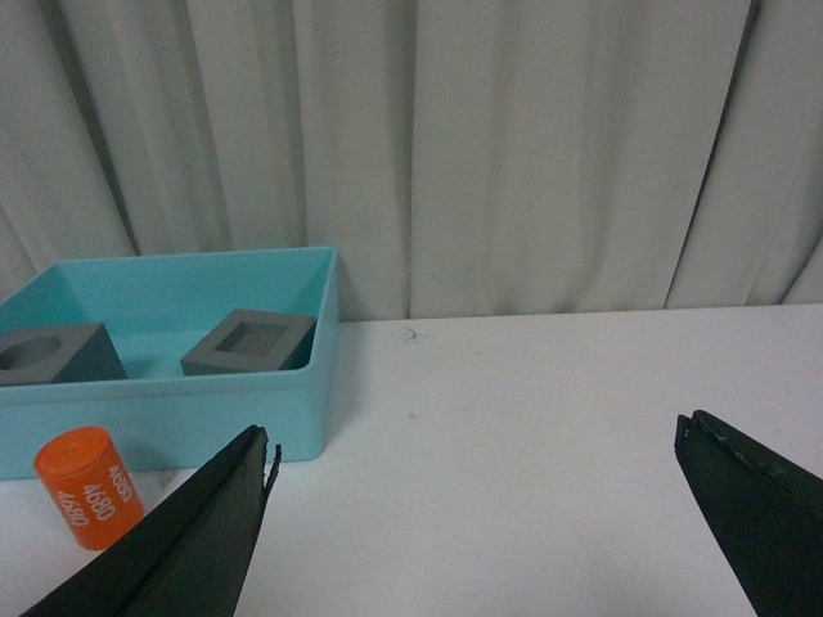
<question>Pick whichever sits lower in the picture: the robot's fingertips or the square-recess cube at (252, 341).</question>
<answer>The robot's fingertips.</answer>
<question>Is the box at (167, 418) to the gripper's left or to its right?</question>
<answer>Left.</answer>
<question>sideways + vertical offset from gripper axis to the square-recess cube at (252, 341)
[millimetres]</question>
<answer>156 millimetres left, 186 millimetres down.</answer>
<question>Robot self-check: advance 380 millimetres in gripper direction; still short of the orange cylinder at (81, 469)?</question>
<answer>No.</answer>
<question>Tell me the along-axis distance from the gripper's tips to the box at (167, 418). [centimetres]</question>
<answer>~22.6 centimetres.</answer>
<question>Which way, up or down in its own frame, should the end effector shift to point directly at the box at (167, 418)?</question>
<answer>Down.</answer>
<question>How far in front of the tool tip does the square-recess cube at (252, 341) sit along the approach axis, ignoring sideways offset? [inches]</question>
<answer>~12.5 inches.</answer>
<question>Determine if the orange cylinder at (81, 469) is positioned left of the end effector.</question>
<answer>Yes.</answer>
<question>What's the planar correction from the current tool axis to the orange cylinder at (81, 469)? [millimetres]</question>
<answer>225 millimetres left, 185 millimetres down.</answer>
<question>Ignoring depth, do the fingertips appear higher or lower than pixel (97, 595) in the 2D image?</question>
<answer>Higher.</answer>
